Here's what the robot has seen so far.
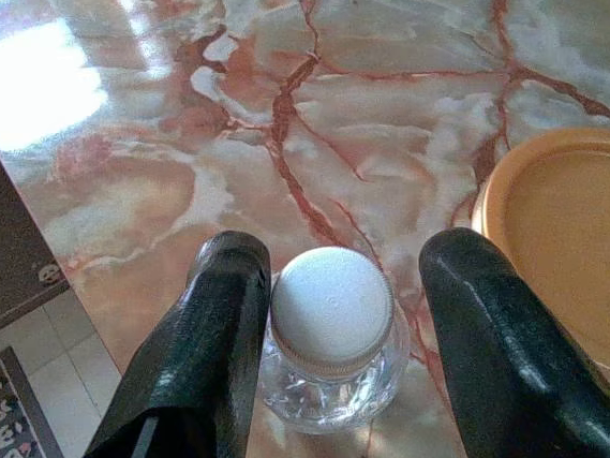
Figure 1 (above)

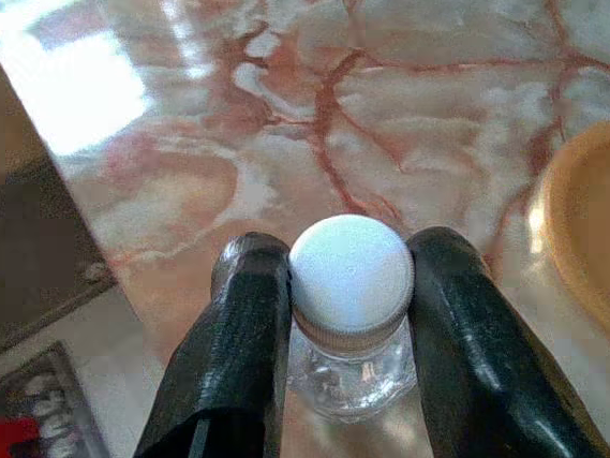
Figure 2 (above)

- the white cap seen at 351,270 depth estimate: 91 millimetres
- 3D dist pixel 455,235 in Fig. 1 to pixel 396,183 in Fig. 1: 168 millimetres
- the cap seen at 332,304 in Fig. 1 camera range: 96 millimetres
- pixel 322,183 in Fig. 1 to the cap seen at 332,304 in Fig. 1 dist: 165 millimetres
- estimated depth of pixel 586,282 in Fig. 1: 174 millimetres
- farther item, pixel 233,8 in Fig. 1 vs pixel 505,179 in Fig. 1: pixel 233,8 in Fig. 1
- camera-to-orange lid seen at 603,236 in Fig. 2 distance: 166 millimetres
